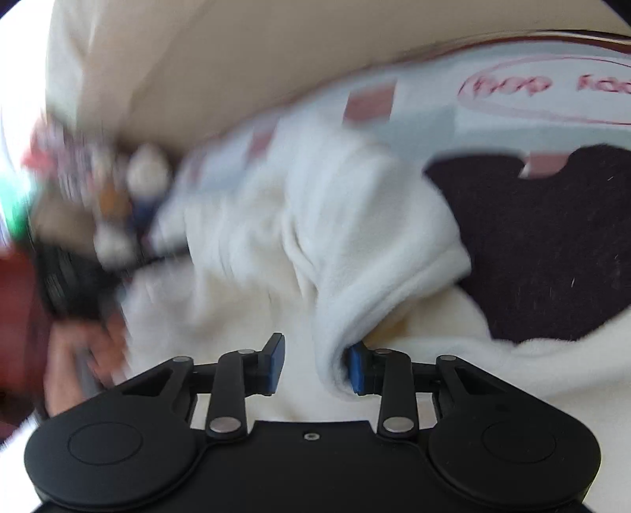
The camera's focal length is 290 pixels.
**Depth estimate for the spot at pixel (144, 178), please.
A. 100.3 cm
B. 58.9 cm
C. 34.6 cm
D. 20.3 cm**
B

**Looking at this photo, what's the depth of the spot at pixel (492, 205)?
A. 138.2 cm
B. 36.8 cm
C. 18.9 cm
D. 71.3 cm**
C

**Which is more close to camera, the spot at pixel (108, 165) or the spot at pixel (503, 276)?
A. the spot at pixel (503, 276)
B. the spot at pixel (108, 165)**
A

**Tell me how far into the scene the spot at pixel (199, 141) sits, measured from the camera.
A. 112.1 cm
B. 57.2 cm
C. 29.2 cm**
B

